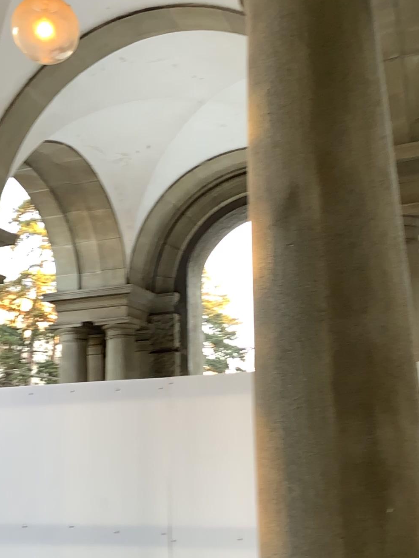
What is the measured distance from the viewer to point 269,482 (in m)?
1.53

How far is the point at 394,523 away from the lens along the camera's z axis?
1410mm

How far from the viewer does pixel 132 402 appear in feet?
15.6

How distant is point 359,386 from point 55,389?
3846 millimetres

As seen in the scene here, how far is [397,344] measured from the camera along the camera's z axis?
153 centimetres

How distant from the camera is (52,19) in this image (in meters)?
4.02

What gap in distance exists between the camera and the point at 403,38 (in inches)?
179

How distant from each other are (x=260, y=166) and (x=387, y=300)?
45 cm

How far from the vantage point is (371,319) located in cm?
152

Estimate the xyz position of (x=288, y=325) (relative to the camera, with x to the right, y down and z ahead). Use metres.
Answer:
(0.18, 0.11, 1.55)

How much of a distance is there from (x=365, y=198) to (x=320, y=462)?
612mm

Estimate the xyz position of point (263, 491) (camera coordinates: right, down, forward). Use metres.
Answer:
(0.12, 0.49, 1.55)

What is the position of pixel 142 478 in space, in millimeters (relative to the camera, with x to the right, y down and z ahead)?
(-459, 1361, 4612)

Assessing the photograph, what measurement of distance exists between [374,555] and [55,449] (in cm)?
382

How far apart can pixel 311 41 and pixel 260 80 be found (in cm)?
16

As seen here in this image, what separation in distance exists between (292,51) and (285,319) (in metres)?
0.67

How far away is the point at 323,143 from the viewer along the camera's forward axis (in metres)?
1.60

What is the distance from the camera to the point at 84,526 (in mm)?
4663
